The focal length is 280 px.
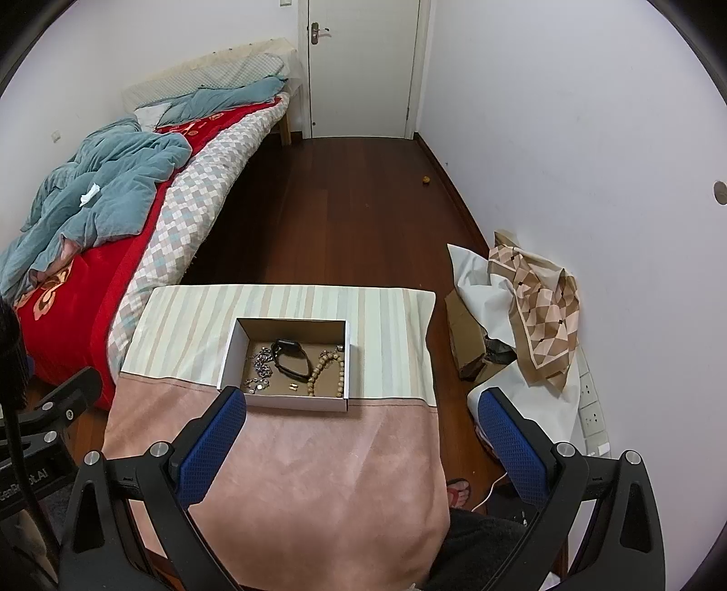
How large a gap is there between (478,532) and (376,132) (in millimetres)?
2559

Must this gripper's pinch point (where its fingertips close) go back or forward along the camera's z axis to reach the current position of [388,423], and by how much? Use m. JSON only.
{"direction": "forward", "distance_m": 0.268}

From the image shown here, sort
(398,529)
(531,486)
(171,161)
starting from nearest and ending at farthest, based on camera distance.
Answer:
1. (531,486)
2. (398,529)
3. (171,161)

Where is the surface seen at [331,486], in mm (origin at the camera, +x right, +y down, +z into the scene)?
(-43, 252, 338)

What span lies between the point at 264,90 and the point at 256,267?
4.166ft

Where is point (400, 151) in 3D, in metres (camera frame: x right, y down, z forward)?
(0.306, -1.228, 1.938)

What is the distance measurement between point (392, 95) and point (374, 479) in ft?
7.964

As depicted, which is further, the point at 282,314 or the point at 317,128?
the point at 317,128

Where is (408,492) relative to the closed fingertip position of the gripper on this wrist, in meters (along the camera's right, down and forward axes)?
(0.066, 0.227, 0.206)

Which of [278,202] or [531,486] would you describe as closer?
[531,486]

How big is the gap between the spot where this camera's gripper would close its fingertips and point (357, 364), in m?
0.328

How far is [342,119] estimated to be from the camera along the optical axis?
194.4 centimetres

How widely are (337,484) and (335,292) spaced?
0.343 meters

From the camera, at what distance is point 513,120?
0.790 meters

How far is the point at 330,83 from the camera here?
1.653 metres

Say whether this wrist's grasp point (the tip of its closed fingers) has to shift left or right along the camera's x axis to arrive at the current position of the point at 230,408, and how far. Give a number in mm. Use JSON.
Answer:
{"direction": "left", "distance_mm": 52}

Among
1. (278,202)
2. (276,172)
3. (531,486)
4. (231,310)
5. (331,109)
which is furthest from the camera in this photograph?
(331,109)

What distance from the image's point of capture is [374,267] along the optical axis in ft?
3.937

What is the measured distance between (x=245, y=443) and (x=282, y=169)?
1.805 m

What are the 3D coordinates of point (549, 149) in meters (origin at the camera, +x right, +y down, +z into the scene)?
(0.612, -0.517, 0.651)

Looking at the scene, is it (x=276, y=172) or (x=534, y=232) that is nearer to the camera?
(x=534, y=232)

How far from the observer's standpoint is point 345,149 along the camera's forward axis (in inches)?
75.57

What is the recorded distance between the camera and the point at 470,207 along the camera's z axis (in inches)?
52.87

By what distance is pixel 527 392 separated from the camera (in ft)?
2.214

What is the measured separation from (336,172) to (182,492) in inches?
73.82

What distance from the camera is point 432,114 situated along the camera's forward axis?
1.642m

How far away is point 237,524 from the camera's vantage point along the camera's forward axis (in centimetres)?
28.8
